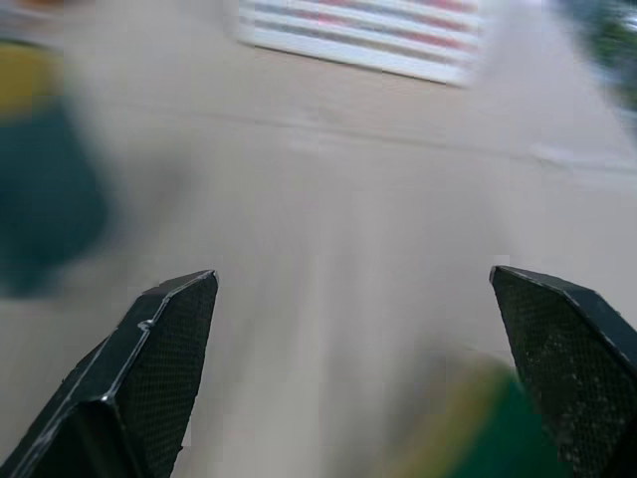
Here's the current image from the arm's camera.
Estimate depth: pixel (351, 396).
~17.4 centimeters
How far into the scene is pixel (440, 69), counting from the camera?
~35.6 centimeters
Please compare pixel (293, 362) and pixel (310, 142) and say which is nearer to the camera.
Pixel (293, 362)
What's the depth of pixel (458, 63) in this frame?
~35.5 centimeters
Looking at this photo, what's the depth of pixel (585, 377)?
~6.6 centimeters
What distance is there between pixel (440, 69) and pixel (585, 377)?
~34.8 centimeters
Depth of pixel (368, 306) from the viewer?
~20.3 centimeters
